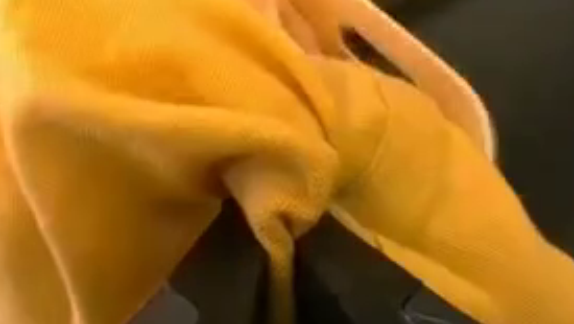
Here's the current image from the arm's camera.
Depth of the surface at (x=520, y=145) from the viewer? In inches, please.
16.3 in

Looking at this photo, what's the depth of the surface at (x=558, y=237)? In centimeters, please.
38.4 cm

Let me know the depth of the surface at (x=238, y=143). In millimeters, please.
96 mm

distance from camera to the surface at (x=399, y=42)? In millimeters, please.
324 mm

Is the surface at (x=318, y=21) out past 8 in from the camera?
yes

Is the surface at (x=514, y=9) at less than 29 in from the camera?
yes

